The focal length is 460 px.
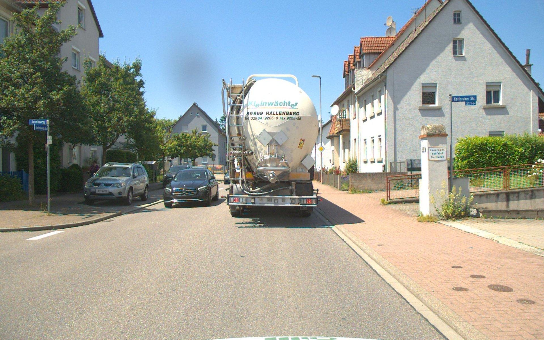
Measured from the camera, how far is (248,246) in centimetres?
882

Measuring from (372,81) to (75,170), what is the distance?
1856cm

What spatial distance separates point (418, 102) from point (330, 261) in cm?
2232

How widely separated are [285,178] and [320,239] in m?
2.61

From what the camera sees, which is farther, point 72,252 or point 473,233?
point 473,233

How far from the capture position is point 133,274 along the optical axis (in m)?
6.53

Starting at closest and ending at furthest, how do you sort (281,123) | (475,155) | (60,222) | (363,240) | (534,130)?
(363,240) → (281,123) → (60,222) → (475,155) → (534,130)

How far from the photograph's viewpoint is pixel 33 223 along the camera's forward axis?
39.9 ft

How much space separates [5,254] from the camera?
8.22m

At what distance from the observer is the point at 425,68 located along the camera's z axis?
27755 mm

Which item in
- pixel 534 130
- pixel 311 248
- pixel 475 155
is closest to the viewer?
pixel 311 248

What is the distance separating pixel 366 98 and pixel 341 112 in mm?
8411

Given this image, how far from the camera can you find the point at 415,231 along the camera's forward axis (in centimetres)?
1059

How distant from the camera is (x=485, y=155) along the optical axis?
22.6m

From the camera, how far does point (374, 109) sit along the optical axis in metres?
31.1

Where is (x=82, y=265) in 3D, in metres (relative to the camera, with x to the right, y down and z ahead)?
(-3.04, 1.46, 7.16)

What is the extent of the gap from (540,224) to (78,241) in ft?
35.3

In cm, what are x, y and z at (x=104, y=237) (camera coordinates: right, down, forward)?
(-388, 150, 1034)

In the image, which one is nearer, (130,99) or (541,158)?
(541,158)

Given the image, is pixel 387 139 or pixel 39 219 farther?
pixel 387 139

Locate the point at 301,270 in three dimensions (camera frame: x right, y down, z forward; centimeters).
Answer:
(37, 147, 684)

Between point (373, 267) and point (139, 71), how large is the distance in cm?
2040

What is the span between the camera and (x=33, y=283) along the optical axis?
6033 mm
